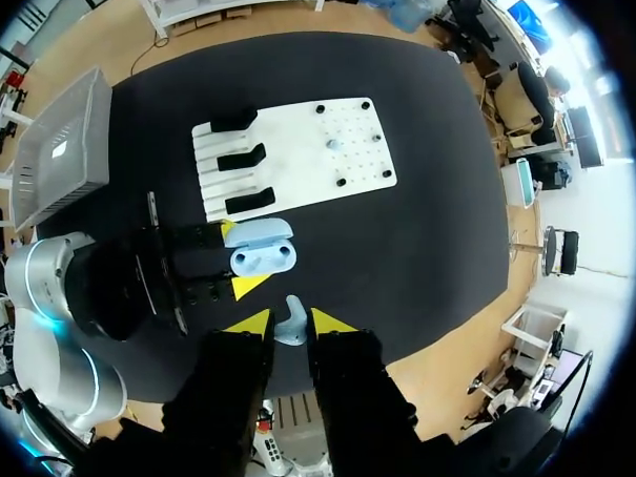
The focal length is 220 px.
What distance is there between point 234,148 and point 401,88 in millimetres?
329

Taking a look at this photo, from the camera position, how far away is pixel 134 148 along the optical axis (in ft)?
0.817

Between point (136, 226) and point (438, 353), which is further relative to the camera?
point (438, 353)

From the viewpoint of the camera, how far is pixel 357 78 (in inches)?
12.45

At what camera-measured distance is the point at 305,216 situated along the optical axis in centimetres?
31.8

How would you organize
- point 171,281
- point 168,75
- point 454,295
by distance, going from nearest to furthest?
point 171,281
point 168,75
point 454,295

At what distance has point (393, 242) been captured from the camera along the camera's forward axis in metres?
0.352

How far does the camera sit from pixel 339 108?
0.309m

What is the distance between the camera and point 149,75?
0.235 meters

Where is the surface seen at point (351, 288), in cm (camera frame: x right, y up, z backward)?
(5.4, -7.9, -34.3)

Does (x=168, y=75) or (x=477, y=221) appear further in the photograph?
(x=477, y=221)

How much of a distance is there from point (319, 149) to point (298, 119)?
0.189 feet

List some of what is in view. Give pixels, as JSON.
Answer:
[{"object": "pale earbud", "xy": [291, 318]}]

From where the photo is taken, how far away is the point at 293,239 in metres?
0.317

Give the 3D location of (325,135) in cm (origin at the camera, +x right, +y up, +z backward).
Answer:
(1.3, 15.5, -30.8)

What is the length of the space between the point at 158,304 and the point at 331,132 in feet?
1.026

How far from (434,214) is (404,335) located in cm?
23.3

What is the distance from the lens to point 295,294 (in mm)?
326
